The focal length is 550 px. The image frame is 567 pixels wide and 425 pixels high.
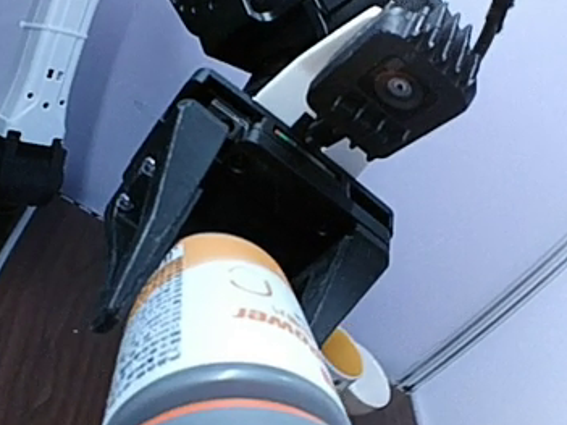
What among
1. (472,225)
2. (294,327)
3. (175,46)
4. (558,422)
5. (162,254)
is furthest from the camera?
(472,225)

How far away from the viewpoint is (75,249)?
24.82 inches

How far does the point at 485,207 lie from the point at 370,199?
658mm

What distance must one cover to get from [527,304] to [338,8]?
2.554 ft

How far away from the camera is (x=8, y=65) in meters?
0.64

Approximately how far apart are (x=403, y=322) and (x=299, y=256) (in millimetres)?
765

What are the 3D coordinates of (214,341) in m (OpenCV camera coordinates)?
(-0.013, 0.024, 0.100)

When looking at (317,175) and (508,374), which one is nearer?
(317,175)

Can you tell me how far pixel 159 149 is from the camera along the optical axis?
0.590 feet

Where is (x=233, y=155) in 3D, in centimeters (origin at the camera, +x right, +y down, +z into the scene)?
(-1.8, -2.0, 19.5)

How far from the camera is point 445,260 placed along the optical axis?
0.86m

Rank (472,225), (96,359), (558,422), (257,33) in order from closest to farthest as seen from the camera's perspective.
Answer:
(257,33) → (96,359) → (558,422) → (472,225)

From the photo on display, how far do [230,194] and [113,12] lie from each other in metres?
0.52

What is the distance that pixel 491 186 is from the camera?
79.5 cm

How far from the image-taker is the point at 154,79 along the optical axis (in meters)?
0.68

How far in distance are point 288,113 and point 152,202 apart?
7.1cm

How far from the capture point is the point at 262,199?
0.659 ft

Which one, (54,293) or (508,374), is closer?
(54,293)

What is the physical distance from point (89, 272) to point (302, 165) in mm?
495

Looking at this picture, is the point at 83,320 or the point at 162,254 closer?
the point at 162,254

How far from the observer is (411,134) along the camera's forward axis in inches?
6.69

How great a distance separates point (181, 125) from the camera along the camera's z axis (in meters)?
0.17

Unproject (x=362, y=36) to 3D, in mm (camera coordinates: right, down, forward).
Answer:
(23, -50, 151)
